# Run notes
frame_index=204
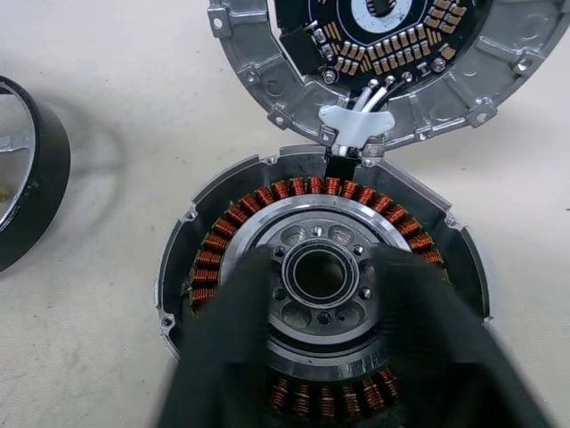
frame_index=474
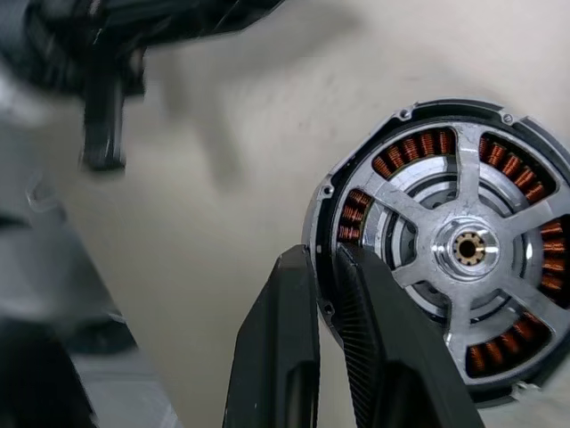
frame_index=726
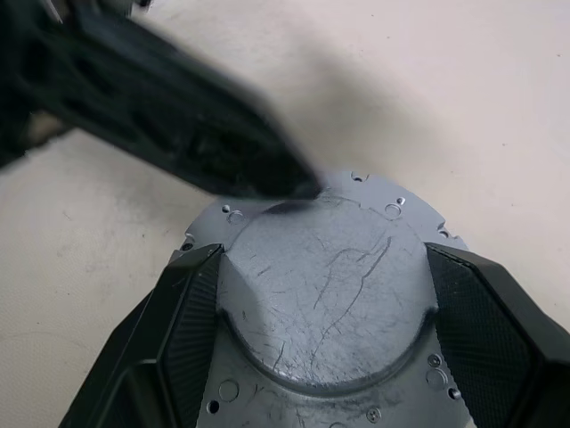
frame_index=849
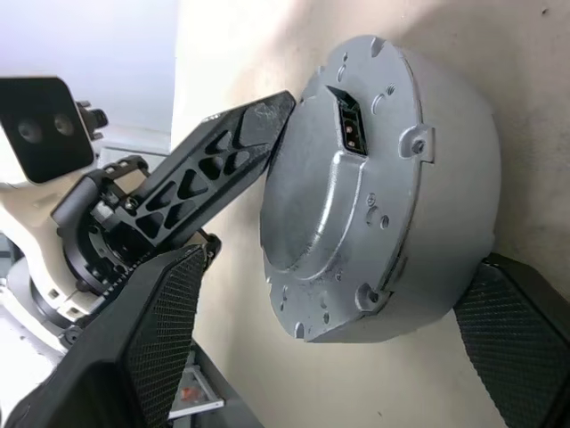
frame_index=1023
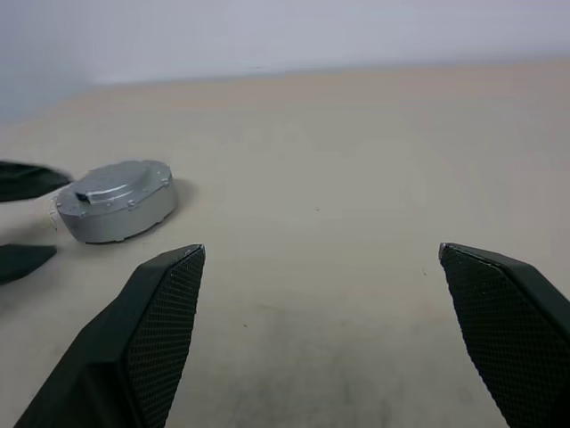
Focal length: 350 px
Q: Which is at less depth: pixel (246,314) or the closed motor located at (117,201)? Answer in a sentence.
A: The closer one is pixel (246,314).
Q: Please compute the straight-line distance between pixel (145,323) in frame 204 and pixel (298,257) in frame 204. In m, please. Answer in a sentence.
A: I'd say 0.061m.
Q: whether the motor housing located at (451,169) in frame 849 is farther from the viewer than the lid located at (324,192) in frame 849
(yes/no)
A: No
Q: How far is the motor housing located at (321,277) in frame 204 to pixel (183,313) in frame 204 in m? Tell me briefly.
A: ~0.041m
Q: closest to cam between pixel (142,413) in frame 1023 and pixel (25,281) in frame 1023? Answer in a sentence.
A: Pixel (142,413) in frame 1023 is closest.
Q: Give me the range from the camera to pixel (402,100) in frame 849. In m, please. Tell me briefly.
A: Around 0.071m.
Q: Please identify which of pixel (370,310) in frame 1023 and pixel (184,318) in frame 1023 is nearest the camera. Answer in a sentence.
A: Pixel (184,318) in frame 1023 is closer to the camera.
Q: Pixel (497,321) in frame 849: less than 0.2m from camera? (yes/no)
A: Yes
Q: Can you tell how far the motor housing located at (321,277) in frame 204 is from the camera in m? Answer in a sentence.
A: The camera is 0.100m from the motor housing located at (321,277) in frame 204.
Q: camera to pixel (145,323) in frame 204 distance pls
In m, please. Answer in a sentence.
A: The camera is 0.120m from pixel (145,323) in frame 204.
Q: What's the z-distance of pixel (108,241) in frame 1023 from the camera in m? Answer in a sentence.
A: It's 0.250m away.
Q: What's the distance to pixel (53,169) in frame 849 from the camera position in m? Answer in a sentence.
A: I'd say 0.134m.
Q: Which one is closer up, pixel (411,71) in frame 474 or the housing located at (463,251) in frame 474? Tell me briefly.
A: The housing located at (463,251) in frame 474, I think.
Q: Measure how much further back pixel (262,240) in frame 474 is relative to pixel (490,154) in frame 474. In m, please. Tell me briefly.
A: About 0.050m.
